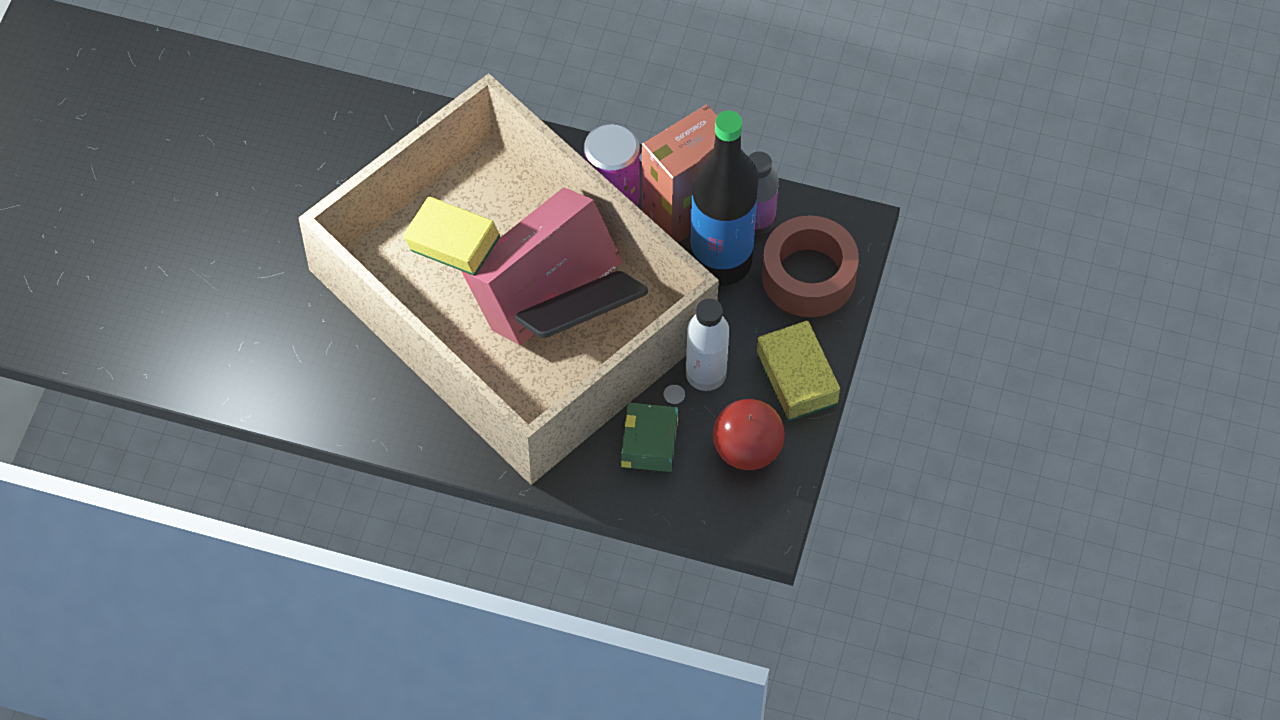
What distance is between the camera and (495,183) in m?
3.408

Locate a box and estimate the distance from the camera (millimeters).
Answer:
(649,437), 3202 millimeters

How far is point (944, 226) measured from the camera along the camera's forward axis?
4.171 metres

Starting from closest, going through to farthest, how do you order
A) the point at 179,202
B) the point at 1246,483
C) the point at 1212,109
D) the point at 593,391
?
the point at 593,391, the point at 179,202, the point at 1246,483, the point at 1212,109

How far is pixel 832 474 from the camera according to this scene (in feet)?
13.023

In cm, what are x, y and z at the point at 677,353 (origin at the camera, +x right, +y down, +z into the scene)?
(4.4, -0.8, 327.1)

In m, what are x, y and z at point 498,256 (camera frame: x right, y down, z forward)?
(-0.166, -0.122, 3.243)

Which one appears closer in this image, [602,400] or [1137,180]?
[602,400]

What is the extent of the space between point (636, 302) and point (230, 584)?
59.5cm

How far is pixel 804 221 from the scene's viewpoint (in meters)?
3.330

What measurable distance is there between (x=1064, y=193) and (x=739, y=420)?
3.948 feet

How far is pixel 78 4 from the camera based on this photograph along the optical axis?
436.3 cm

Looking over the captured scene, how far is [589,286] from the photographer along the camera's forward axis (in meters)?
3.271

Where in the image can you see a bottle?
[707, 346]

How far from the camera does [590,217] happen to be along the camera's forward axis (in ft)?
10.721

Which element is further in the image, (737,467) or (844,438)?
(844,438)

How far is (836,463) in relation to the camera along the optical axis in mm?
3978

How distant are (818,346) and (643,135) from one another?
1065 mm

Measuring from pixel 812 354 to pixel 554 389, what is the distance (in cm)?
30.8
